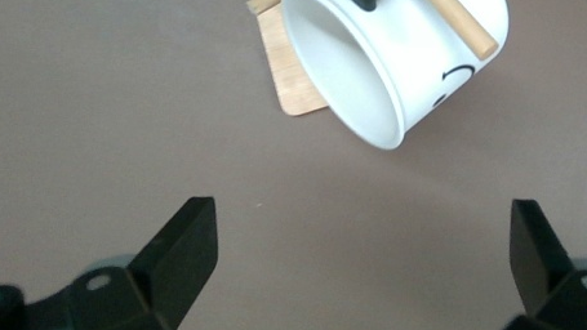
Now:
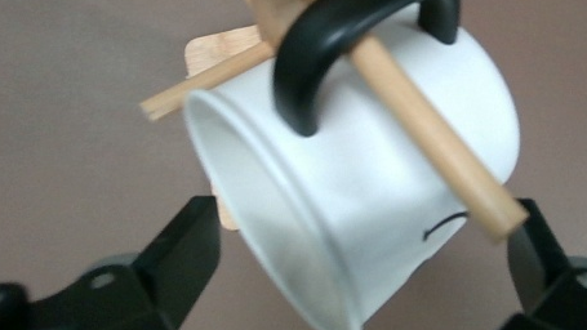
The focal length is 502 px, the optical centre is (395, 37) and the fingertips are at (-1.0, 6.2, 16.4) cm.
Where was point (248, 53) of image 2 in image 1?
out of view
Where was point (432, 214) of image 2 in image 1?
[448, 62]
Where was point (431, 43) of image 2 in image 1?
out of view
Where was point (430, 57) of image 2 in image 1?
out of view
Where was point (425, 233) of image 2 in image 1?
[443, 75]
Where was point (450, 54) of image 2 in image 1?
out of view
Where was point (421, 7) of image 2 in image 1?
out of view
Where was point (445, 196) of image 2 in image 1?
[452, 52]
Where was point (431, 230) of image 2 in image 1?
[447, 73]
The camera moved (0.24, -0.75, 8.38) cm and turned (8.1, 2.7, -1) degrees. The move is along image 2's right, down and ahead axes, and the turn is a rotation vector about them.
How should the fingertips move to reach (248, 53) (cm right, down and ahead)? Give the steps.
Same point in image 1: out of view, so can't triangulate
Depth: about 21.4 cm
Right of the camera = (x - centre x) * depth / focal length = (248 - 395) * 21.4 / 502 = -6.3 cm
Down from the camera = (y - centre y) * depth / focal length = (53 - 37) * 21.4 / 502 = 0.7 cm
From the fingertips = (right, down, depth) - fingertips = (-6.3, 0.7, 21.4) - (-1.0, 6.2, 16.4) = (-5.3, -5.5, 5.0) cm
Would closing now pinch that exact spot? no
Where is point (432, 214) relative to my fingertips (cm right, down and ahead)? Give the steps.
Same point in image 1: (448, 62)
Lens distortion: small
Corrected for the turn = (448, 62) rotated by (-8.1, -2.7, 1) degrees = (424, 135)
Disparity in y = 135 - 214 = -79 px
Pixels from centre = 135 - 37 = 98 px
Depth = (focal length * move down - pixels from centre * move ahead) / disparity = (502 * (-0.75) - 98 * 8.38) / (-79) = (-376.5 - 821.24) / (-79) = -1197.74 / (-79) = 15.2 cm
Right of the camera = (x - centre x) * depth / focal length = (432 - 395) * 15.2 / 502 = 1.1 cm
Down from the camera = (y - centre y) * depth / focal length = (214 - 37) * 15.2 / 502 = 5.4 cm
From the fingertips = (right, down, depth) - fingertips = (1.1, 5.4, 15.2) - (-1.0, 6.2, 16.4) = (2.1, -0.8, -1.2) cm
Would closing now pinch that exact spot? maybe
